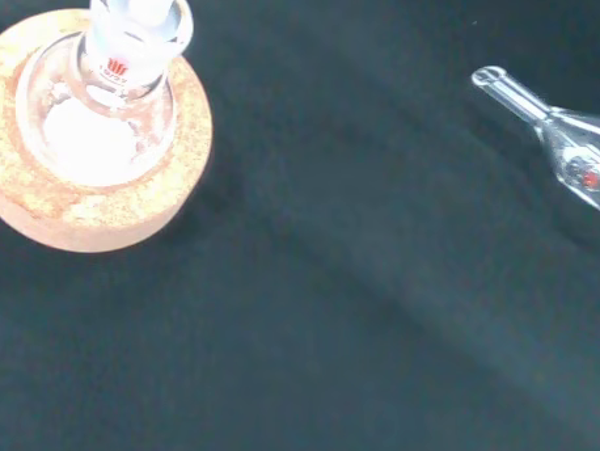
Q: need distance the flask located at [105, 93] to the surface at [351, 308]
A: ~13.1cm
Q: how far away is the surface at [446, 411] from the surface at [249, 125]
A: ~13.6cm
Q: What's the depth to the flask located at [105, 93]?
A: ~22.9cm
Q: Say the depth of the surface at [425, 185].
A: ~33.9cm
Q: What is the distance between the camera and the surface at [121, 443]?
A: ~26.7cm
